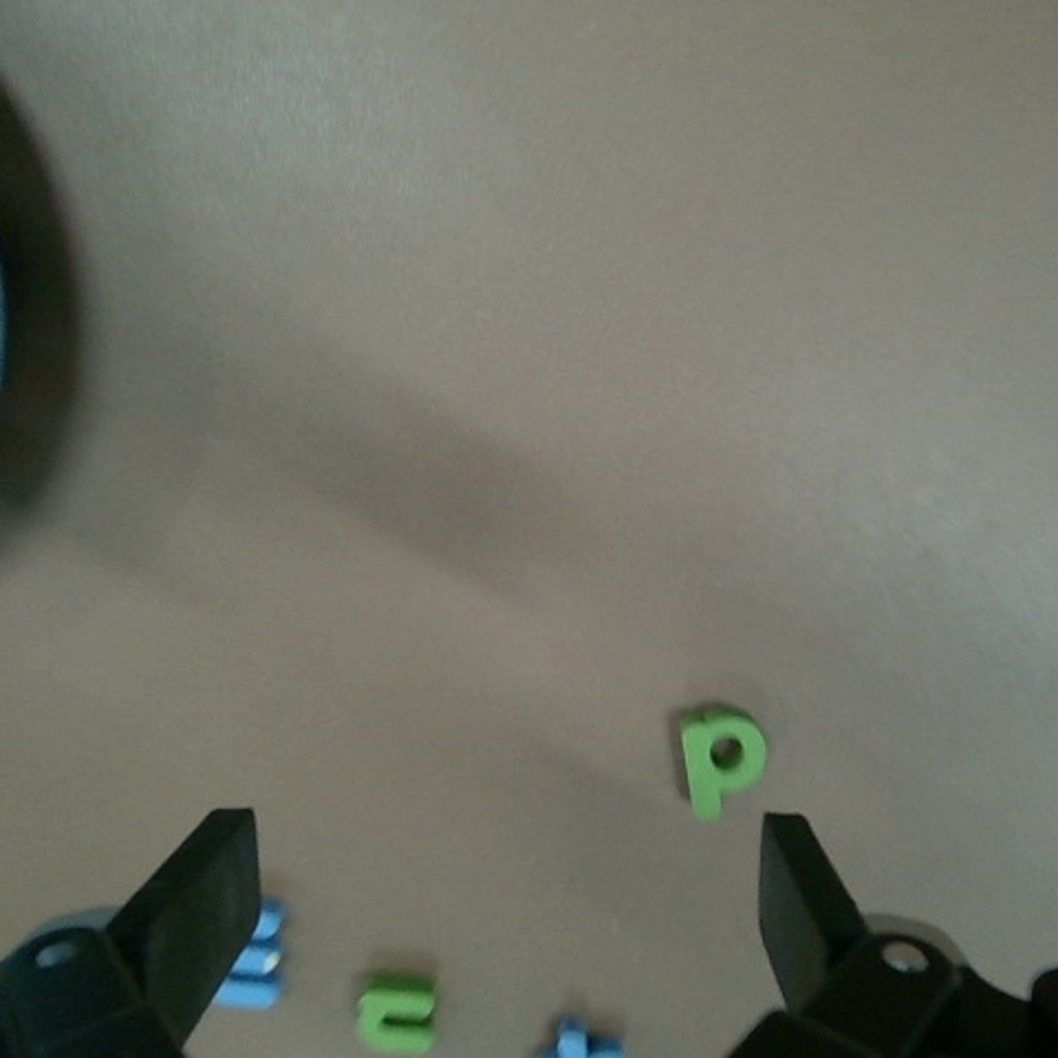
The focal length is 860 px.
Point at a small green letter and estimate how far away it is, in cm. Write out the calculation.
Location: (724, 743)
Edge pixels: (687, 767), (766, 756)
Span in pixels = √((766 − 687)² + (767 − 756)²) = 80 px
True span ≈ 2.4 cm
Depth = focal length × true span / span in pixels = 860 × 2.4 / 80 = 25.8 cm
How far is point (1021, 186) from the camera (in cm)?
22.4
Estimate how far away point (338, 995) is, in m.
0.286
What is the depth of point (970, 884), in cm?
27.5
